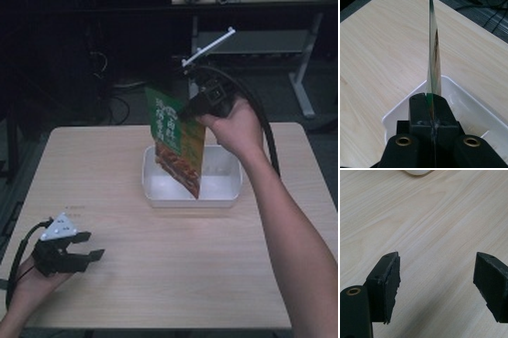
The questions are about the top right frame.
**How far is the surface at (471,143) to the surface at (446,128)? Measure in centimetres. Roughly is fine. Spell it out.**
one centimetre

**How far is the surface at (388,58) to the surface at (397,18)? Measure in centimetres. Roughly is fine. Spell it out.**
twelve centimetres

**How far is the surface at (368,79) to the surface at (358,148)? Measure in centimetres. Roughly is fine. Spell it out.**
fifteen centimetres

